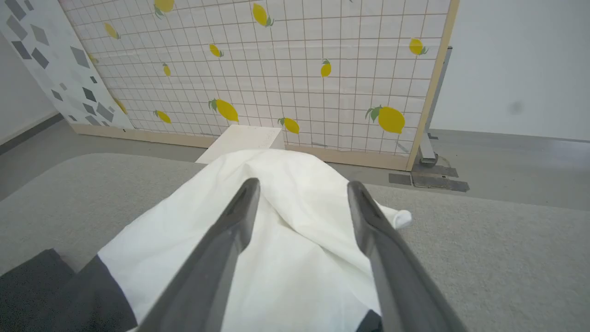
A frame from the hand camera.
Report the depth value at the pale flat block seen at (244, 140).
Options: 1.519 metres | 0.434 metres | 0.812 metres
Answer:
0.812 metres
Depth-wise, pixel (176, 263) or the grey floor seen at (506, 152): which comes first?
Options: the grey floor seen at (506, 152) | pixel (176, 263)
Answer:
pixel (176, 263)
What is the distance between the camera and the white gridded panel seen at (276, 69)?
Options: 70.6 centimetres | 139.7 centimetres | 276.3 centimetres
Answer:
70.6 centimetres
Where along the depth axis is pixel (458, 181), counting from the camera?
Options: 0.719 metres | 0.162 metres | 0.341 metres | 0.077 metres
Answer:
0.719 metres
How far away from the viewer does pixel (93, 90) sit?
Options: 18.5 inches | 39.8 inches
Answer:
39.8 inches
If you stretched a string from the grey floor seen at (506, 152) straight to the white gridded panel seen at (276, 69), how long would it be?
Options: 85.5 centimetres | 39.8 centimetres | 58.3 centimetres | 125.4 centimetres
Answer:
85.5 centimetres
